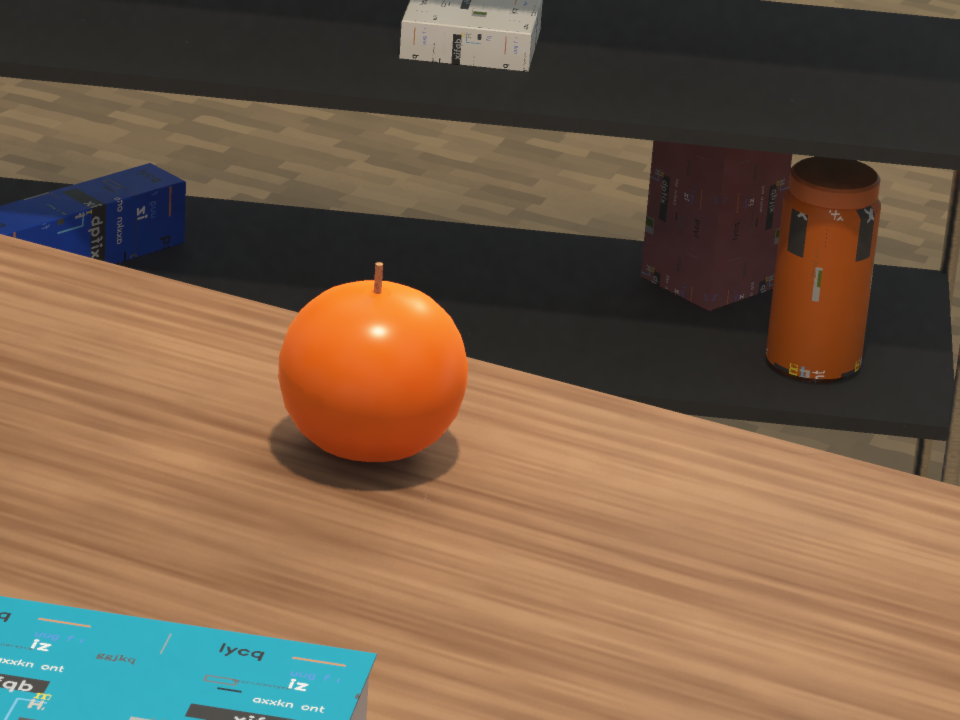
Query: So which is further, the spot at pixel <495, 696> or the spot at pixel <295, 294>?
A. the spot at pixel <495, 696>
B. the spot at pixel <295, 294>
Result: B
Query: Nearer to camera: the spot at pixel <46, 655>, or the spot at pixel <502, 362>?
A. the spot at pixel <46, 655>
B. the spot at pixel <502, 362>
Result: A
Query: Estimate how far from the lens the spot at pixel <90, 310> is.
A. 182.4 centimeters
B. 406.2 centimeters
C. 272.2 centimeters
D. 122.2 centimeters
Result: D
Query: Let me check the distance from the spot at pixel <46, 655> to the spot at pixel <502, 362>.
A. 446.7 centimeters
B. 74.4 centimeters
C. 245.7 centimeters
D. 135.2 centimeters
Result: D
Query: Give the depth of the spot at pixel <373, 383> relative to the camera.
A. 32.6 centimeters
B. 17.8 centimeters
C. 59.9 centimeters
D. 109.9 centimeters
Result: D
